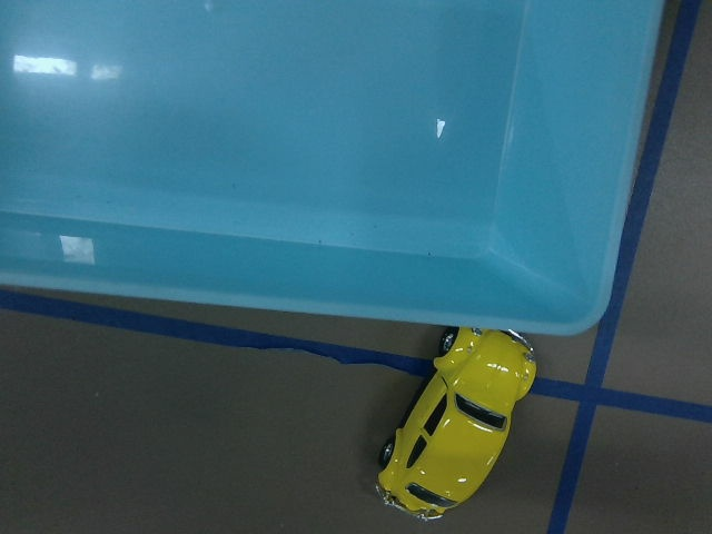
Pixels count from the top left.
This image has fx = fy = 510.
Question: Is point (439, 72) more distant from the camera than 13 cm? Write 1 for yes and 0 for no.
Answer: 1

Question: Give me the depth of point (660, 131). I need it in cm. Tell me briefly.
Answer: 26.4 cm, roughly.

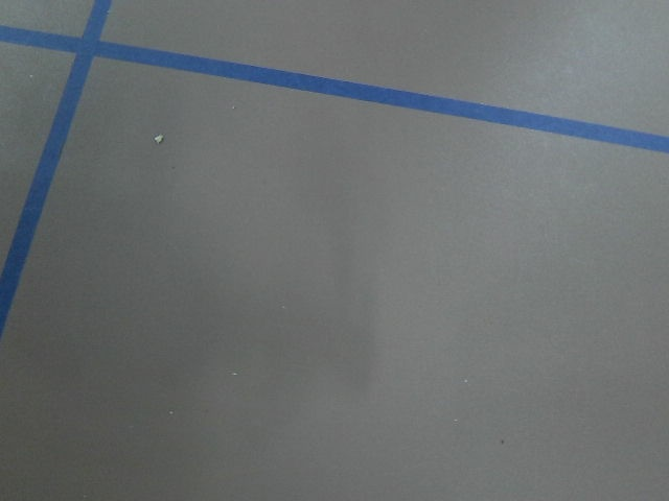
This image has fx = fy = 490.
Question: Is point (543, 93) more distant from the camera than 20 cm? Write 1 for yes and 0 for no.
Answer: 1

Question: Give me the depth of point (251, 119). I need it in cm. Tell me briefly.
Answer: 27.2 cm, roughly.

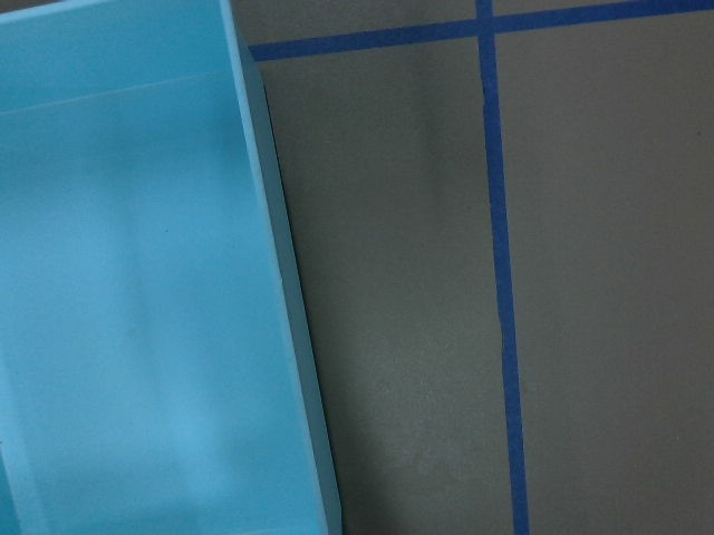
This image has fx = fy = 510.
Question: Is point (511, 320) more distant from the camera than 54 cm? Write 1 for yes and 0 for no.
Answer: 0

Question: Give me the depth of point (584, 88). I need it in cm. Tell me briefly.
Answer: 31.7 cm, roughly.

